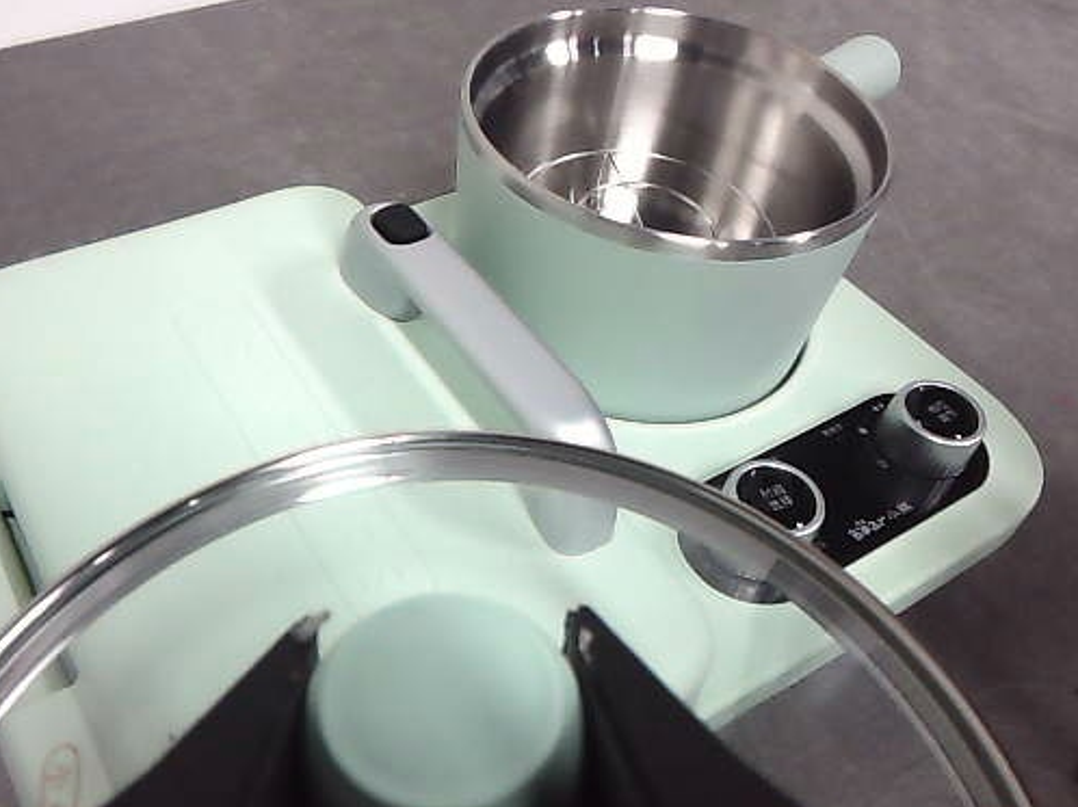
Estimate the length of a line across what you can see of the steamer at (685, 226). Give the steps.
Physical span ~ 14.3 cm
Edges: (460, 134), (833, 286)
Span in pixels = sqrt((833 - 460)**2 + (286 - 134)**2) = 403 px
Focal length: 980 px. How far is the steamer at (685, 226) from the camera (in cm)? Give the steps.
Distance from the camera = focal length * physical span / span in pixels = 980 * 14.3 / 403 = 34.8 cm
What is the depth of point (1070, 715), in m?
0.366
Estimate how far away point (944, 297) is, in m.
0.523
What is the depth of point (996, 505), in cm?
36.2
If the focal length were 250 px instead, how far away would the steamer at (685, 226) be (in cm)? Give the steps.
Distance from the camera = focal length * physical span / span in pixels = 250 * 14.3 / 403 = 8.9 cm
